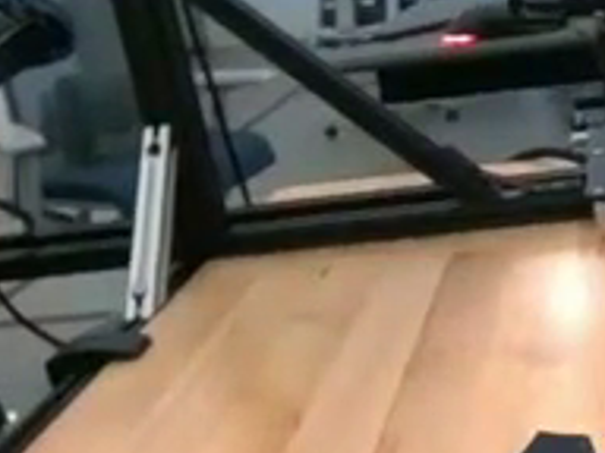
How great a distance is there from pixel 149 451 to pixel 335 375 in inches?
4.06

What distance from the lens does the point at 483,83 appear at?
117.5 centimetres

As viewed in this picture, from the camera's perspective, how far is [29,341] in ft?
2.38

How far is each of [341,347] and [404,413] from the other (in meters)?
0.10

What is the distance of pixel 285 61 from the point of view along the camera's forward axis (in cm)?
74.6

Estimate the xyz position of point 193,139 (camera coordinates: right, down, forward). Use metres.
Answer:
(-0.075, -0.062, 0.785)

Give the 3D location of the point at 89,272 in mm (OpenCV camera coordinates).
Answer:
(-157, 36, 832)

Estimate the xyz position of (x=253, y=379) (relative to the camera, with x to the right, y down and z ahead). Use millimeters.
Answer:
(-25, 85, 582)

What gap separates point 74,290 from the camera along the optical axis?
2.723ft

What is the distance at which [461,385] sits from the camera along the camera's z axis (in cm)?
51.5

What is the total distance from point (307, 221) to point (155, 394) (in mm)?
230

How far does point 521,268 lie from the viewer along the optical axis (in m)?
0.65

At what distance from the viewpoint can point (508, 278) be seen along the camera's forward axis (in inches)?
25.25

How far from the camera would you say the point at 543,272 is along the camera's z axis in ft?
2.08

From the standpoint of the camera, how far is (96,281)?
82.5 centimetres

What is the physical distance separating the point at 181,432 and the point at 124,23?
337 millimetres
